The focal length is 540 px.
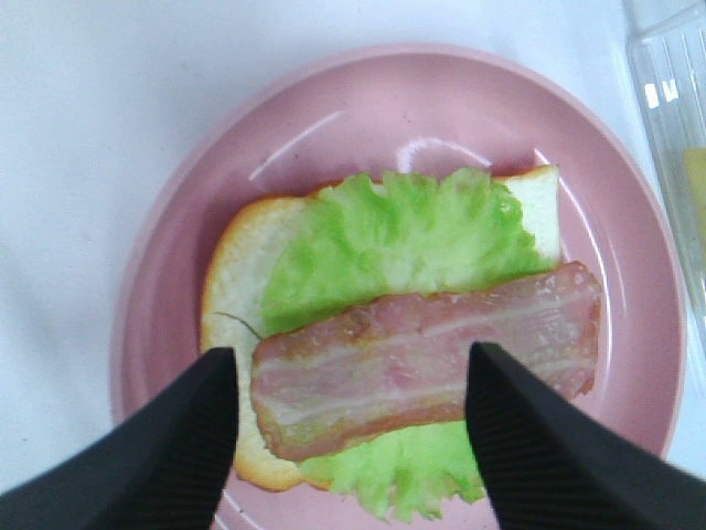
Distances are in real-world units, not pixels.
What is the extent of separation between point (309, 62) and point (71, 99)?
79 mm

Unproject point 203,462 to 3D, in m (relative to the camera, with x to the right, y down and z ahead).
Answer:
(-0.026, 0.039, 0.096)

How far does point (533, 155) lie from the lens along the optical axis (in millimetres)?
207

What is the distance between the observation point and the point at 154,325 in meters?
0.165

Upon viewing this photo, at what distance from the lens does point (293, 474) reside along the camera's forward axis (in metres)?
0.174

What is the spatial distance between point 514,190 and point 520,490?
0.125 meters

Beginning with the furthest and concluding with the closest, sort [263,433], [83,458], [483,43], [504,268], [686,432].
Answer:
[686,432] > [483,43] > [504,268] > [263,433] > [83,458]

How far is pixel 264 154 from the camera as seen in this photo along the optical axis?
0.580 ft

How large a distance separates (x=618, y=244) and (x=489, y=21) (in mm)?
102

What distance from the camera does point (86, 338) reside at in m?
0.178

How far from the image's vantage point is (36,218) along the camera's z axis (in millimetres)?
172

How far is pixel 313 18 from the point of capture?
19.4 centimetres

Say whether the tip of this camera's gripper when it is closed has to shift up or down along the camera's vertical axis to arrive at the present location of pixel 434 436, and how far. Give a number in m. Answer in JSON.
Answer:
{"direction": "down", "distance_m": 0.035}

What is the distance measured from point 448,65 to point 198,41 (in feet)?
0.275

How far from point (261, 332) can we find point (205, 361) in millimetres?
61

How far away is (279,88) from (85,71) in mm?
64

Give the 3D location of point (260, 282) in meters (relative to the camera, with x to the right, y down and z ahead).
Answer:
(-0.028, 0.013, 0.167)

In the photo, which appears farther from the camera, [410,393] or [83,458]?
[410,393]

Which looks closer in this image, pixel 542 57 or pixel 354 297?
pixel 354 297

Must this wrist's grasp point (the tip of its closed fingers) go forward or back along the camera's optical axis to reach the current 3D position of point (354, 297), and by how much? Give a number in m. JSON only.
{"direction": "forward", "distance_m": 0.053}

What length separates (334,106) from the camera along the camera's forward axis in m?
0.183

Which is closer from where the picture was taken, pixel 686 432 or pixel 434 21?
pixel 434 21

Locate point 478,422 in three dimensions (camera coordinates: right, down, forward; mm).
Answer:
(26, 37, 113)

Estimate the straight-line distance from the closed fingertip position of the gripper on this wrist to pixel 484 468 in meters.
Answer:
0.032

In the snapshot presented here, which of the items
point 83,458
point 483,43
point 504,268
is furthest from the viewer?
point 483,43

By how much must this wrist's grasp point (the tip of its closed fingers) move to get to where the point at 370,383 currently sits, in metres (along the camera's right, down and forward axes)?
(0.006, 0.013, 0.048)

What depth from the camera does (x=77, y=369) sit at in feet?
0.583
